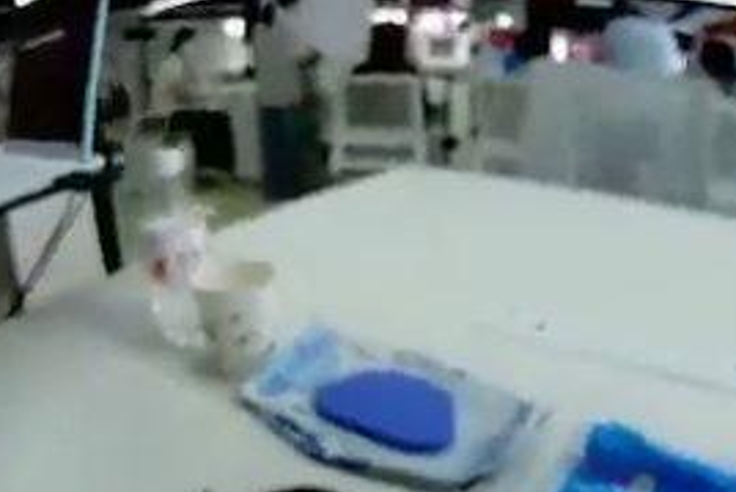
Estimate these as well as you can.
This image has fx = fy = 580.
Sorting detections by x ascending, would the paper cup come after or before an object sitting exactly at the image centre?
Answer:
before
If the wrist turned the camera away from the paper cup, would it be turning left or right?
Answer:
right
